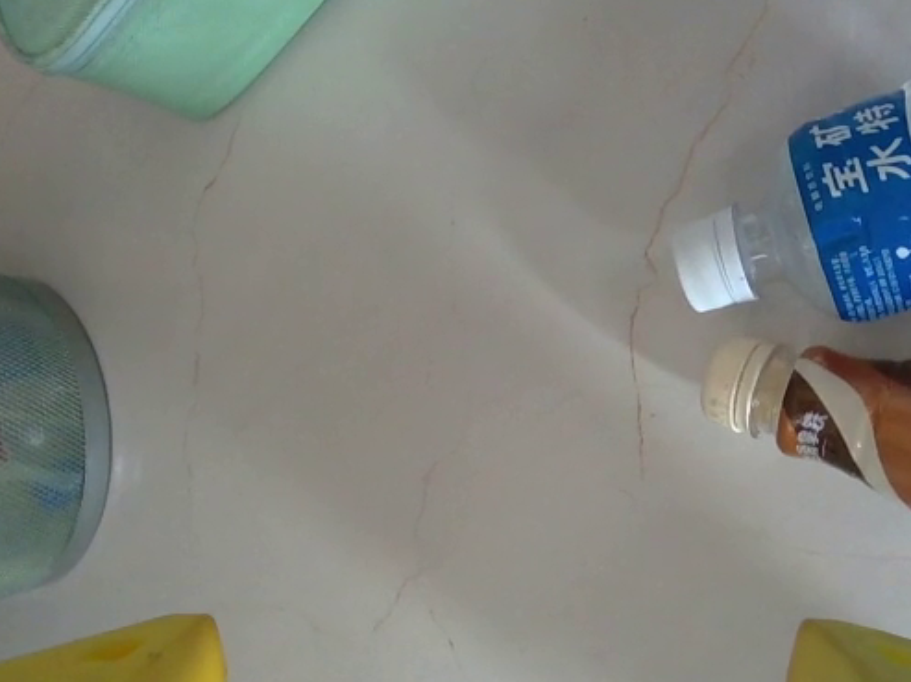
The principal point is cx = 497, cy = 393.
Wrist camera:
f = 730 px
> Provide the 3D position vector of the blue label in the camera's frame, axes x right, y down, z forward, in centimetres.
[10.4, -5.7, 18.6]
